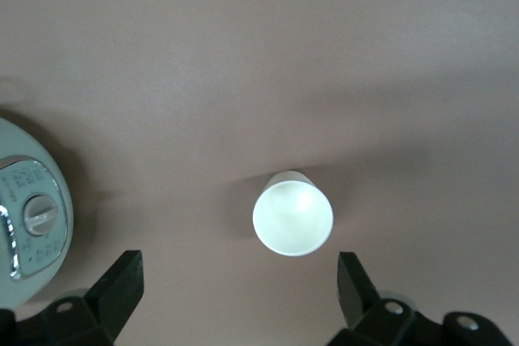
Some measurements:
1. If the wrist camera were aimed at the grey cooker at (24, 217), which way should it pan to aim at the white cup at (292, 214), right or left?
Right.
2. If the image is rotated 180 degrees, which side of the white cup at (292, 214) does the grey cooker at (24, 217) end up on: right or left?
Right.
